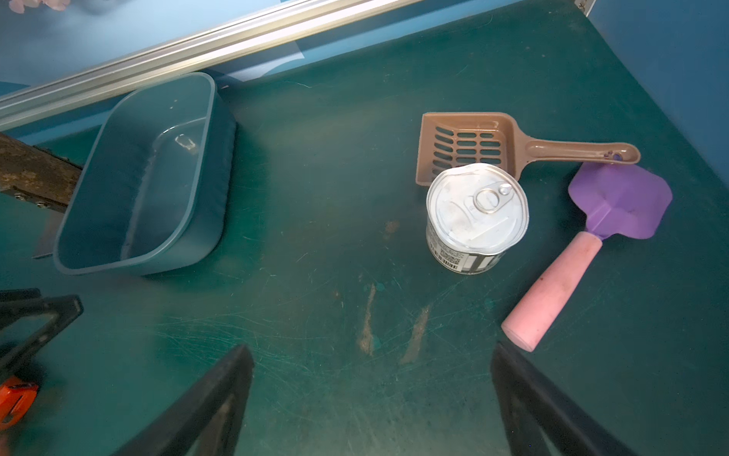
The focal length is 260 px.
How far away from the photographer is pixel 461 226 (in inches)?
8.15

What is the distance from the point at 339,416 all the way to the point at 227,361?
0.602 feet

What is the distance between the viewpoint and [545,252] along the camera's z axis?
0.25m

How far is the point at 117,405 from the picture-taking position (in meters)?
0.27

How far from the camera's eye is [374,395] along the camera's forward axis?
23.0 centimetres

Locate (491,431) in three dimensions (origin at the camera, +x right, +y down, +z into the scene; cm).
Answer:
(9.8, 14.6, 20.8)

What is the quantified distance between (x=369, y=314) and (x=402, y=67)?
1.058 ft

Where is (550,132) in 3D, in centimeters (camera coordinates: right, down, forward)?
(21.2, -10.2, 29.2)

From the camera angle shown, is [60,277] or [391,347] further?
[60,277]

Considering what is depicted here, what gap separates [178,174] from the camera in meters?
0.37

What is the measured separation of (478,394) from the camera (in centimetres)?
21.8

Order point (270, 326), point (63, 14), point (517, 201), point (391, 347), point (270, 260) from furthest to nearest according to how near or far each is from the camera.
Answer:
point (63, 14) > point (270, 260) > point (270, 326) > point (391, 347) > point (517, 201)

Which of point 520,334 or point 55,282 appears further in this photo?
point 55,282

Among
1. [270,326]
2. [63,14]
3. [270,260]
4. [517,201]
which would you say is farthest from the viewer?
[63,14]

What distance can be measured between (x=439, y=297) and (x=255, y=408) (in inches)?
7.63

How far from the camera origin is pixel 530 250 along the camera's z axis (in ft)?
0.82

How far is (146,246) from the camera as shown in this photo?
0.33m

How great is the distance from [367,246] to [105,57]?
1.527 ft

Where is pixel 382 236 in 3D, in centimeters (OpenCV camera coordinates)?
(2.0, 0.7, 28.1)

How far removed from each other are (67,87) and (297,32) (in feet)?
1.17

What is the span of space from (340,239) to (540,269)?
196 mm

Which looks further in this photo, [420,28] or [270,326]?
[420,28]

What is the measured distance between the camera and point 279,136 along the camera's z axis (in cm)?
36.4
